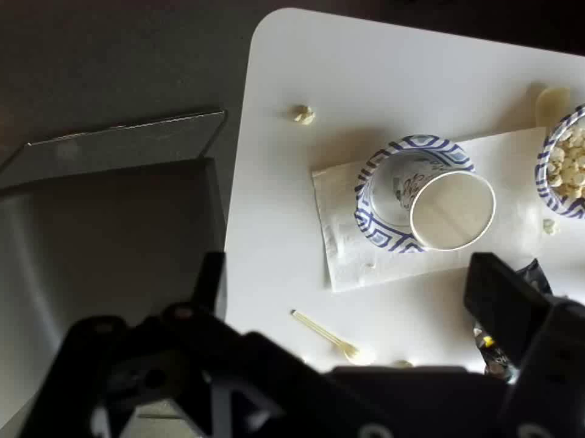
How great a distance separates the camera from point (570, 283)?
0.656 meters

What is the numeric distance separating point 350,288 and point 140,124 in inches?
34.76

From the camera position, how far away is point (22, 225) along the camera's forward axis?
0.849 m

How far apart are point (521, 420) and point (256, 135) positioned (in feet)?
1.608

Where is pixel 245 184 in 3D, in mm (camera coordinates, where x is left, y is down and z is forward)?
(60, -44, 563)

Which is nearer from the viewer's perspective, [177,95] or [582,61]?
[582,61]

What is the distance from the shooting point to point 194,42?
1.177m

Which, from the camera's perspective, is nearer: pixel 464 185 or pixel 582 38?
pixel 464 185

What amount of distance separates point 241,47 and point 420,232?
0.891 meters

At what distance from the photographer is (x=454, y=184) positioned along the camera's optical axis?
1.618 feet

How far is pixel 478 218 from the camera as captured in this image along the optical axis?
1.599 feet

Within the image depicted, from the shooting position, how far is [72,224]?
860 mm

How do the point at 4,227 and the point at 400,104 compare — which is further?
the point at 4,227

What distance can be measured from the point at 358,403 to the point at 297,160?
0.490 meters

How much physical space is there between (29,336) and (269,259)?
0.621 metres

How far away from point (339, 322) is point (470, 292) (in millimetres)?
506

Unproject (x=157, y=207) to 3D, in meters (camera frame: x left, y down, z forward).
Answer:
(0.263, -0.023, 0.853)

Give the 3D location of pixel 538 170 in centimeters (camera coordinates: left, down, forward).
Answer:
(-29.1, -5.8, 55.4)

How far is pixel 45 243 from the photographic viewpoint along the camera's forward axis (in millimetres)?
872

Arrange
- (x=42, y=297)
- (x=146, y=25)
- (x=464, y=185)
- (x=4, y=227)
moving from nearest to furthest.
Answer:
1. (x=464, y=185)
2. (x=4, y=227)
3. (x=42, y=297)
4. (x=146, y=25)

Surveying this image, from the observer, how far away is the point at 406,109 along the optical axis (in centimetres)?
54.3

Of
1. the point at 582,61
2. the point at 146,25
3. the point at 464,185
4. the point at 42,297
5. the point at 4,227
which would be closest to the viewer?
the point at 464,185

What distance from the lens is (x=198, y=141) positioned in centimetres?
127.0
